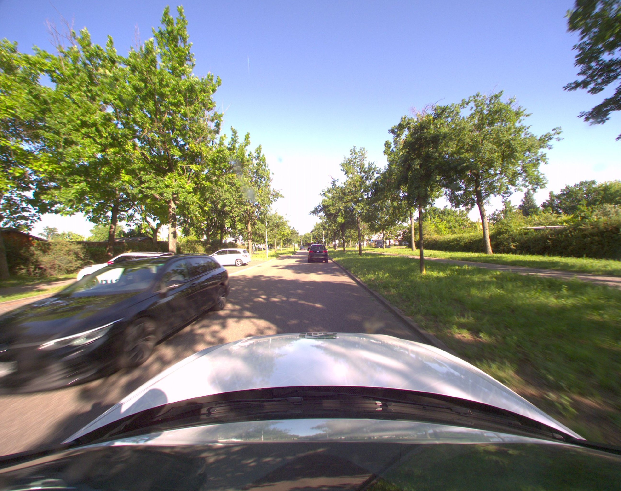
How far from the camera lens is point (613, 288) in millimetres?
5410

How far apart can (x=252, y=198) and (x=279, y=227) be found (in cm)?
2264

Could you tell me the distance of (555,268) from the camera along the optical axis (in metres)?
9.16

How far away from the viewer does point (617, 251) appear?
12355 mm

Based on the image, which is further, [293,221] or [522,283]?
[293,221]

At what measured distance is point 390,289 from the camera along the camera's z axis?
22.3 ft

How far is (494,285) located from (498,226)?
18.1m

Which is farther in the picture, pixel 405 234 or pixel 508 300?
pixel 405 234

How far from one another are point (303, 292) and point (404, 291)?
3148 mm

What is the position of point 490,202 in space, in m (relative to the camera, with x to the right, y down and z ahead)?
(12.08, -2.79, 15.98)

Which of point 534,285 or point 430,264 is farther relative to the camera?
point 430,264

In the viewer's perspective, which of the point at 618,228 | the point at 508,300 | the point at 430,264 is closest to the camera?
the point at 508,300

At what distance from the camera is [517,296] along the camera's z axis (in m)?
5.05

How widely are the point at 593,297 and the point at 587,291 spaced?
0.22m

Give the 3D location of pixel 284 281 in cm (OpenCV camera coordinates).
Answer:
(-132, 162, 1018)

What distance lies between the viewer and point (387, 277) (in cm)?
853

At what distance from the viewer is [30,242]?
14.6 meters

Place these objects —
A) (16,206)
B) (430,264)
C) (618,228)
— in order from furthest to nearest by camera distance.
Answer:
(16,206), (618,228), (430,264)

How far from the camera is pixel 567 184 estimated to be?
61.5m

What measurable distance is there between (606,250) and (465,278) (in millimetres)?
12013

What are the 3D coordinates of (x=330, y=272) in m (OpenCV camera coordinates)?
(0.88, 1.61, 13.26)

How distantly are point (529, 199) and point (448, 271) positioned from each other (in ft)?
281

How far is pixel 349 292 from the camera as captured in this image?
299 inches
